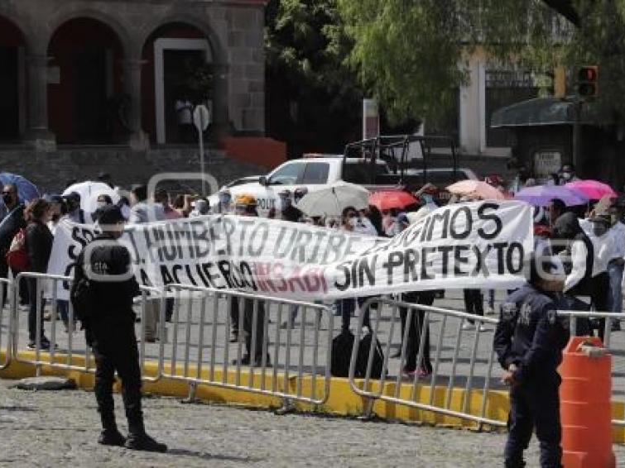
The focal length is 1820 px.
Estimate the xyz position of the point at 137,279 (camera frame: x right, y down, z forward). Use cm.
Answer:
(-155, 41, 1610)

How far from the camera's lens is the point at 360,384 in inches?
556

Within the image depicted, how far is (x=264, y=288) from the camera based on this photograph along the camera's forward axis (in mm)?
15634

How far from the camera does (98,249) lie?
12.1 m

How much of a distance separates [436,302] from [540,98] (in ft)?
45.5

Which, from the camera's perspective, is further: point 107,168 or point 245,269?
point 107,168

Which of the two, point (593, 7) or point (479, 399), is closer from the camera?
point (479, 399)

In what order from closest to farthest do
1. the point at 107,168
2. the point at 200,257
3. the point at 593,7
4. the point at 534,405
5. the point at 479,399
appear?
the point at 534,405 → the point at 479,399 → the point at 200,257 → the point at 593,7 → the point at 107,168

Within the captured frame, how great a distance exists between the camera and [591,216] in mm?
20460

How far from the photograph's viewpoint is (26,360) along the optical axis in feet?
52.7

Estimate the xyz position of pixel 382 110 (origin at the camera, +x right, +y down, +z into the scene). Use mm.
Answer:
(1665, -2928, 43027)

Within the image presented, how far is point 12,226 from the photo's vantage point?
21151mm

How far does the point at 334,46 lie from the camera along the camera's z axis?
1896 inches

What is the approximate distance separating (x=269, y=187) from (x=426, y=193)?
25.0 feet

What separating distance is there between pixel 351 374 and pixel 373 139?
18356mm

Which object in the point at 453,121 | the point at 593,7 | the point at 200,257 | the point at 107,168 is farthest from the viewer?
the point at 453,121

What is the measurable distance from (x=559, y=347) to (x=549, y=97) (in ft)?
86.1

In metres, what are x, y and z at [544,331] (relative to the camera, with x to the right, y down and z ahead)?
(1.35, 0.56, 10.55)

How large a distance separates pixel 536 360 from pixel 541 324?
23cm

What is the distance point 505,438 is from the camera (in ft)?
42.8

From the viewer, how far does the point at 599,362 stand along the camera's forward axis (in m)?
11.2

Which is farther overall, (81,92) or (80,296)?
(81,92)

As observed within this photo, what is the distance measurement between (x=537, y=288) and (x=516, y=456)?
100 centimetres
